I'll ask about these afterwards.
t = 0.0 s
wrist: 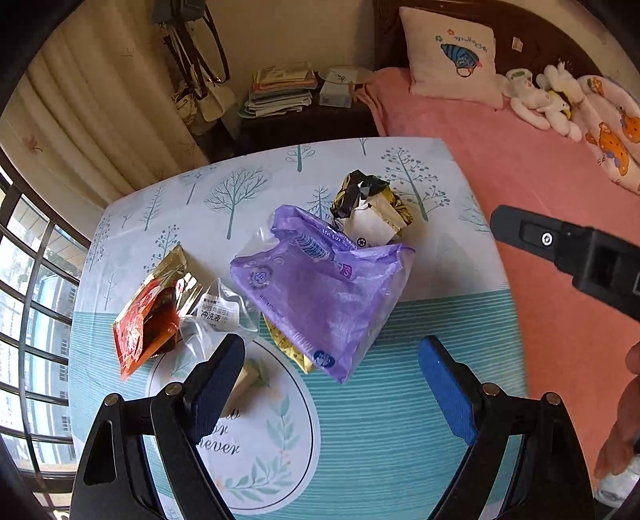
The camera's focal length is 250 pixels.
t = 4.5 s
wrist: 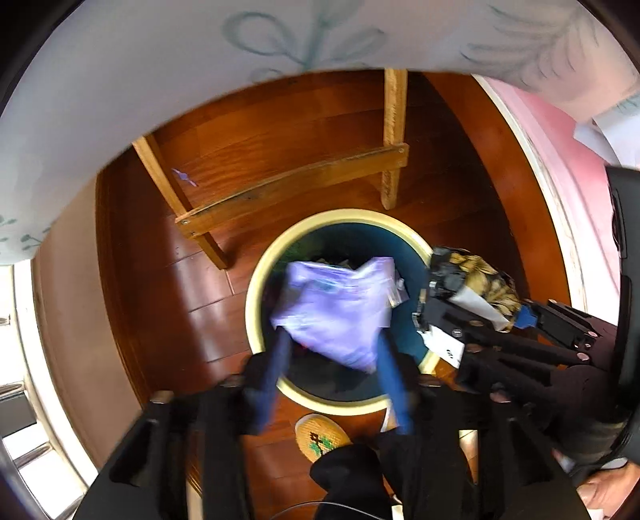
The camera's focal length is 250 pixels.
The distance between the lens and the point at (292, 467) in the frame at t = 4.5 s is 48.3 cm.
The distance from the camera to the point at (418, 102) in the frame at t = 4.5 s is 57.8 cm.
